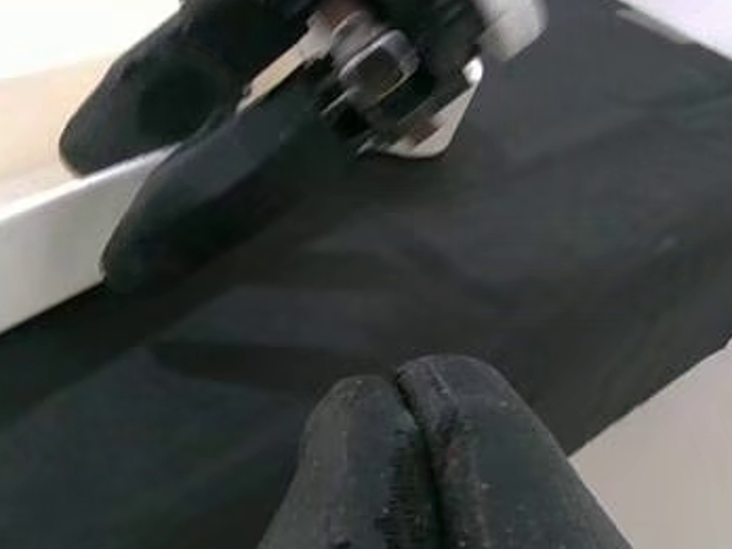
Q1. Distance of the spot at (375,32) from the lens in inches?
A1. 7.2 inches

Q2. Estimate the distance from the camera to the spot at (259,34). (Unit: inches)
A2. 8.4 inches

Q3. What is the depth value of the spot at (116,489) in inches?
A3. 7.2 inches

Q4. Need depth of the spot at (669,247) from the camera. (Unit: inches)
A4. 14.9 inches

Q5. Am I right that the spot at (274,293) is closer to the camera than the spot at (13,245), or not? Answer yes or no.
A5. no

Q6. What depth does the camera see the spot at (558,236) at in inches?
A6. 13.5 inches

